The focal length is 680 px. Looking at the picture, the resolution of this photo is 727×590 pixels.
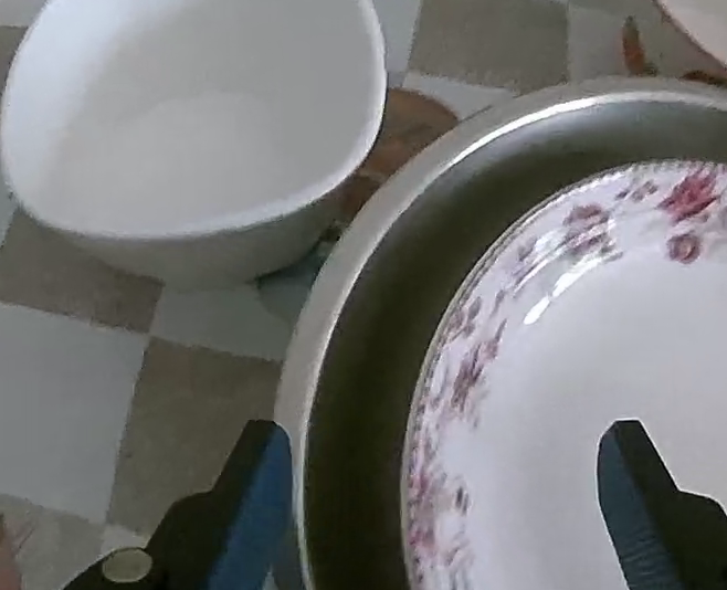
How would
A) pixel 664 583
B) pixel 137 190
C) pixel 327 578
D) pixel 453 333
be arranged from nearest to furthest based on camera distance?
pixel 664 583, pixel 327 578, pixel 453 333, pixel 137 190

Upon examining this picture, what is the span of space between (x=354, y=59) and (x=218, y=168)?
0.072 meters

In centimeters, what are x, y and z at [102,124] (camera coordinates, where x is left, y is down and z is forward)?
(9.5, -5.9, 22.5)

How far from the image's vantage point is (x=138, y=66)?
0.226 meters

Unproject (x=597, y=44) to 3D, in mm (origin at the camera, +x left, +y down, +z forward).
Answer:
(-101, -110, 271)

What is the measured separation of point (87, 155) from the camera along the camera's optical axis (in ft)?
0.712

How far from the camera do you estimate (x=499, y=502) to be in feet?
0.519

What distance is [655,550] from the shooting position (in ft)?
0.266

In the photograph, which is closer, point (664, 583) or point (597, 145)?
point (664, 583)

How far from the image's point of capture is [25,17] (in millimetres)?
265

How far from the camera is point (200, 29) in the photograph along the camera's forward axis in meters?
0.222

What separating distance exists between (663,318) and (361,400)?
0.312 ft

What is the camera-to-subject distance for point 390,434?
14.2 cm

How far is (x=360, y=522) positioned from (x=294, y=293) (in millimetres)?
101

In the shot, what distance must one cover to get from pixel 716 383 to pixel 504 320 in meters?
0.071

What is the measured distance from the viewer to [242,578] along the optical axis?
0.086 m

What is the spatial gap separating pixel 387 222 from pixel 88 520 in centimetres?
12.8

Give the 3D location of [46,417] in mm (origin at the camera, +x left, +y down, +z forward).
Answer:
(102, 40, 199)

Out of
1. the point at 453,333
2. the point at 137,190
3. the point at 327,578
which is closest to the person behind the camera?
the point at 327,578

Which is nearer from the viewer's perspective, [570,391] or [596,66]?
[570,391]

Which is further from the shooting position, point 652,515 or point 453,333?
point 453,333

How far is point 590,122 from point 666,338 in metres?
0.066

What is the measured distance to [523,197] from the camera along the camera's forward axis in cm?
16.7
